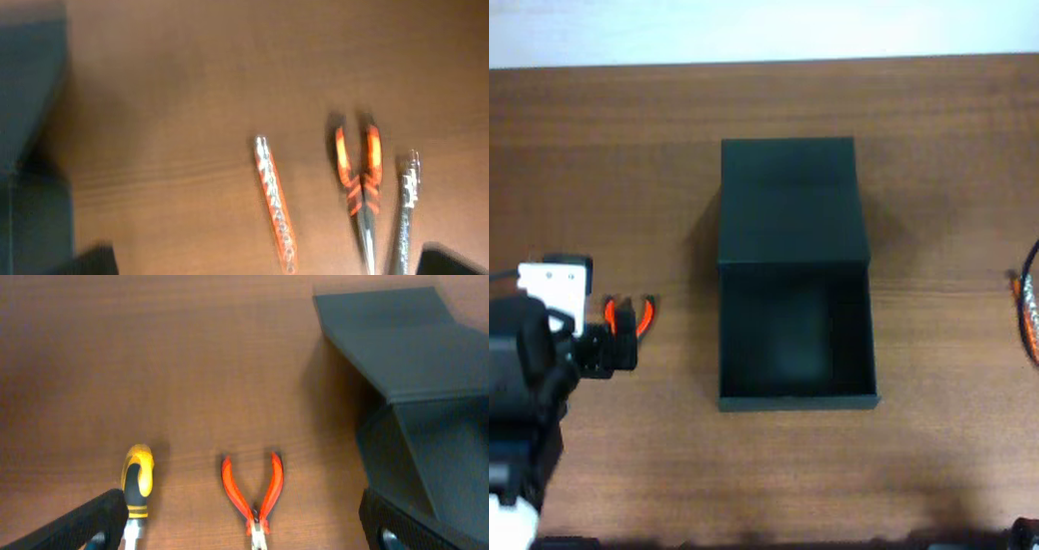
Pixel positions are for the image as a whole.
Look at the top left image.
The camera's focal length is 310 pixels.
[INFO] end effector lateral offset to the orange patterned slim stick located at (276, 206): right by 1.0 cm
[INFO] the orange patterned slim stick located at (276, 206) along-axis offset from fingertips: 21.5 cm
